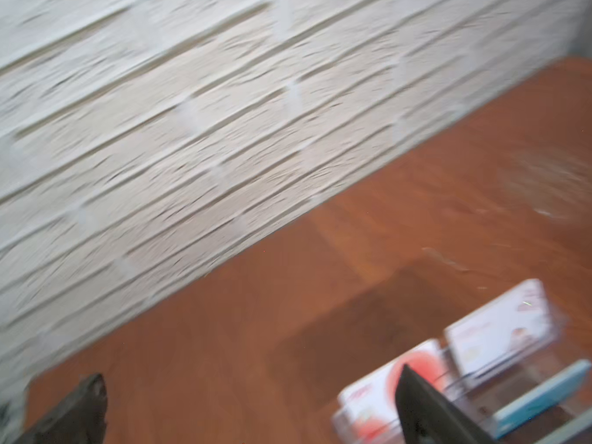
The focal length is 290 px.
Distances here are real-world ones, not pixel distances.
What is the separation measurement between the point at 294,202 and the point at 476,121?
1.169ft

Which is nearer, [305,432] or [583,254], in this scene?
[305,432]

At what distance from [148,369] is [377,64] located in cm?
52.2

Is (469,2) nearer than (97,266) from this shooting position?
No

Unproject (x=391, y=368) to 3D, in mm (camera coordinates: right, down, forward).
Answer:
(74, 110, 250)

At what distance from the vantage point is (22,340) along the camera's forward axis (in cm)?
36.7

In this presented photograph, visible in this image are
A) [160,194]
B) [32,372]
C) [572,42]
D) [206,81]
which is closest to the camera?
[206,81]

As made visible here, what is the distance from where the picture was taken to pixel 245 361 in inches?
14.78

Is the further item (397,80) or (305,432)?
(397,80)

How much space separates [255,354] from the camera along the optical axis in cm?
37.9

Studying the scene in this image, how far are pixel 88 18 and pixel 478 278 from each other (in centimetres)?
50.2

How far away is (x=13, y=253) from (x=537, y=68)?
0.923 m

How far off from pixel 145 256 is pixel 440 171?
1.592ft

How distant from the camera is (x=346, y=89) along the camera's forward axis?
43.7 centimetres

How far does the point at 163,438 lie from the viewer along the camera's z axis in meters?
0.334

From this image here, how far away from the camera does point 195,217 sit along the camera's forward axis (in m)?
0.418

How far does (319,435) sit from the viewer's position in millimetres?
321

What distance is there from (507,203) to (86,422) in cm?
52.8

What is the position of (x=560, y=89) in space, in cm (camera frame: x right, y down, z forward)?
(45.8, -21.9, 58.9)

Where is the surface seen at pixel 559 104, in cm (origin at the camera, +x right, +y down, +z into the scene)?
(43.9, -18.7, 56.6)

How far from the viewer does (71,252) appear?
0.345 metres

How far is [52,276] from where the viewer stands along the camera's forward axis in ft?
1.137

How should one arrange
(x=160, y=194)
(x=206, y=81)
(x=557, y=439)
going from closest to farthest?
1. (x=557, y=439)
2. (x=206, y=81)
3. (x=160, y=194)
